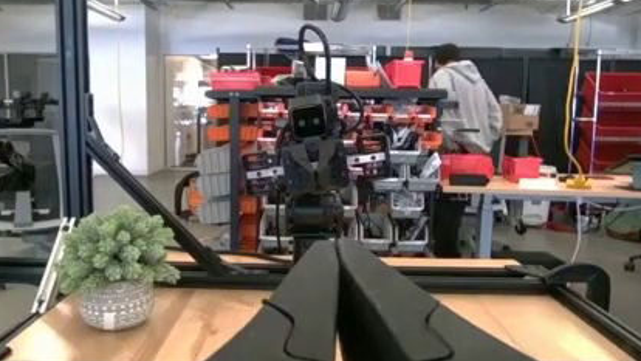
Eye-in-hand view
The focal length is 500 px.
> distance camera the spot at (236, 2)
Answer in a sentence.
The z-distance from the camera to the spot at (236, 2) is 503.0 cm.
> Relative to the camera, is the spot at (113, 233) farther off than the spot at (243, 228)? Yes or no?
no
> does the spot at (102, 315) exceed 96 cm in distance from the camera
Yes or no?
no
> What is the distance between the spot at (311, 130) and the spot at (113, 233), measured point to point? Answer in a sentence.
Measured point to point, the spot at (311, 130) and the spot at (113, 233) are 27.6 cm apart.
